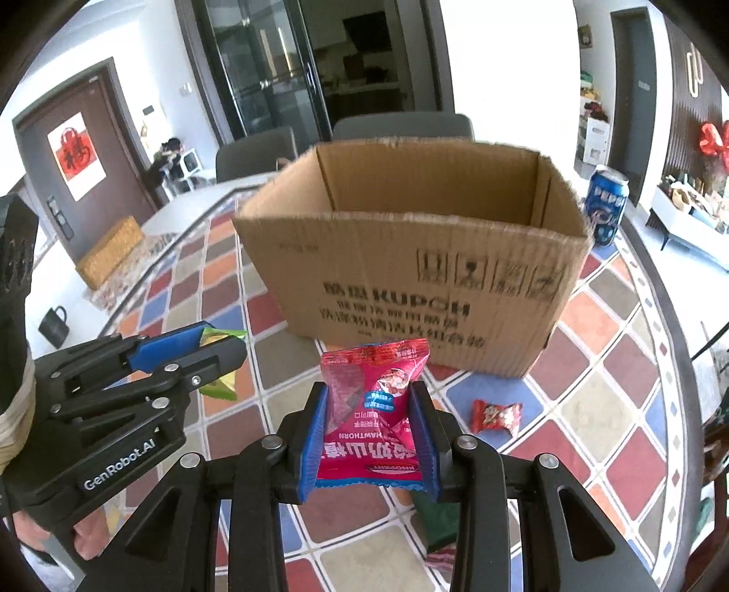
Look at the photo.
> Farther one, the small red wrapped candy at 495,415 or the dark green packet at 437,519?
The small red wrapped candy is further away.
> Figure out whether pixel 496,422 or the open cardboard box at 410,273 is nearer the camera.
That would be the open cardboard box at 410,273.
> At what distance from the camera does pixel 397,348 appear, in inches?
About 5.1 inches from the camera.
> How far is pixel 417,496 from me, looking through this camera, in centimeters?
Pixel 417,496 sits about 16.2 centimeters away.
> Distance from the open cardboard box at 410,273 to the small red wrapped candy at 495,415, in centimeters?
Roughly 12.7 centimeters in a straight line.
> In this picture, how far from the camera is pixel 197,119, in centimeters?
The camera is 135.2 centimeters from pixel 197,119.
